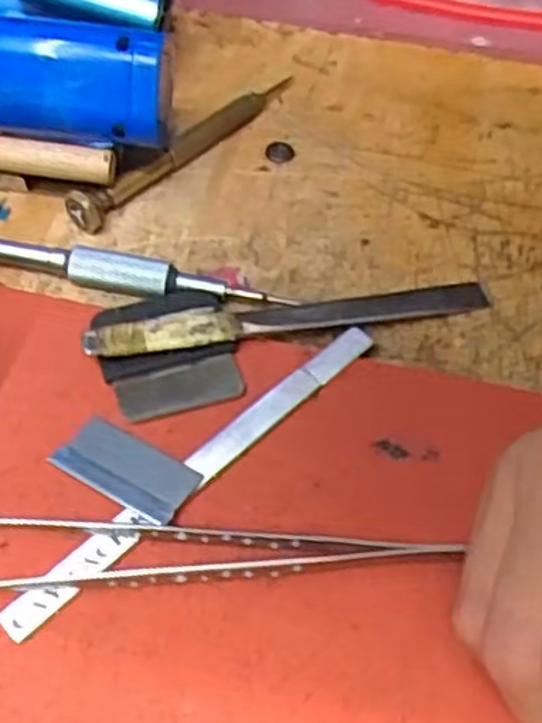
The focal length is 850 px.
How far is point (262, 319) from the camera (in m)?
0.25
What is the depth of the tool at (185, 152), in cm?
30.2
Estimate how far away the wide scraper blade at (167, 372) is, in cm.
24.6
